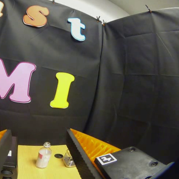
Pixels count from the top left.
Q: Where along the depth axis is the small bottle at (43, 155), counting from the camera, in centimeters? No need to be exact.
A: 42 cm.
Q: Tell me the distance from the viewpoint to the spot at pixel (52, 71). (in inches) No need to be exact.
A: 32 in.
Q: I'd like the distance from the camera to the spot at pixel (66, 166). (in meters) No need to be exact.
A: 0.50 m.
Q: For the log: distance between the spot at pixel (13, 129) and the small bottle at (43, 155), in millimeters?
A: 414 mm.
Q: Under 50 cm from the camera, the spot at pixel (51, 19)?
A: No.
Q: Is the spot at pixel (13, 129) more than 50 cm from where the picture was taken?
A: Yes.
